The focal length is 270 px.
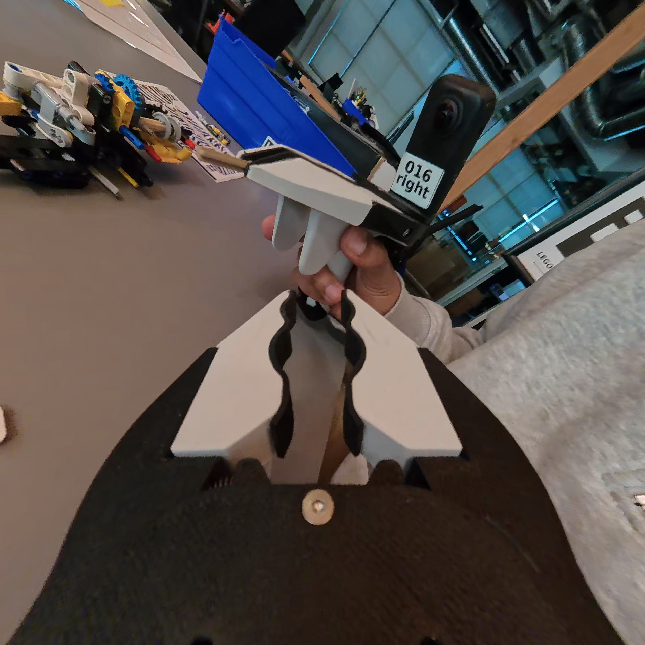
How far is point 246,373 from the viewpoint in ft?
0.278

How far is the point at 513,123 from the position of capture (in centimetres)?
217.9

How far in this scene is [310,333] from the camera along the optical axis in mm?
268

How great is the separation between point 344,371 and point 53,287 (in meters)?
0.222

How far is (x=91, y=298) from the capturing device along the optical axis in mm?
145

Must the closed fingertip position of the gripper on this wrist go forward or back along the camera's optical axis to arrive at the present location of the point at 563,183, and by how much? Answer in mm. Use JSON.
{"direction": "forward", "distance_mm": 4447}

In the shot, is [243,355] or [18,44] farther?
[18,44]

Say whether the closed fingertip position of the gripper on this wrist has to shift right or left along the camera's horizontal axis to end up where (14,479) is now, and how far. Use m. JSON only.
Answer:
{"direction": "left", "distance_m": 0.107}

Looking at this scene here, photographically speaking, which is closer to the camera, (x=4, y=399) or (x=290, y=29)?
(x=4, y=399)

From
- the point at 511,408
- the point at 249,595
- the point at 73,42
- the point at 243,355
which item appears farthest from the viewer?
the point at 73,42

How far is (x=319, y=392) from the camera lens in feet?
0.745

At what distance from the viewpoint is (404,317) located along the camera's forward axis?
0.830 ft

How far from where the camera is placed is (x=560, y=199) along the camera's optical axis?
492.9cm

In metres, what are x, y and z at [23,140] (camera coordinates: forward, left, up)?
(0.152, 0.168, 0.102)

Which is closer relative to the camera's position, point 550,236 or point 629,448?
point 629,448

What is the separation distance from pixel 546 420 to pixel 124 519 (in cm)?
23.3

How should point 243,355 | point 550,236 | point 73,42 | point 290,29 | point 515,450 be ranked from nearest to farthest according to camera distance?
point 515,450
point 243,355
point 73,42
point 550,236
point 290,29

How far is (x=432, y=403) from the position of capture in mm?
75

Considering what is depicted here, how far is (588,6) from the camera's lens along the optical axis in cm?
247.3

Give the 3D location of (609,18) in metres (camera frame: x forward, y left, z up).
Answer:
(2.530, -2.684, 2.841)

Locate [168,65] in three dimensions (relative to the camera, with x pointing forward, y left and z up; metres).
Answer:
(0.411, 0.234, 0.390)

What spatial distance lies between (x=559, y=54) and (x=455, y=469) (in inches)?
189.59

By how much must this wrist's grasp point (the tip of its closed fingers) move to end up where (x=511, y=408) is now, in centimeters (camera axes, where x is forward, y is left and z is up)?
(4.9, -14.0, -7.8)

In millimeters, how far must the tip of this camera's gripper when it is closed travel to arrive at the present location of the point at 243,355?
71

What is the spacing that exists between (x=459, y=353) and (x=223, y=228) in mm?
287

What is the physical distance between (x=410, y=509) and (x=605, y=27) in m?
4.645

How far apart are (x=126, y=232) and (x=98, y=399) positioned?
119 mm
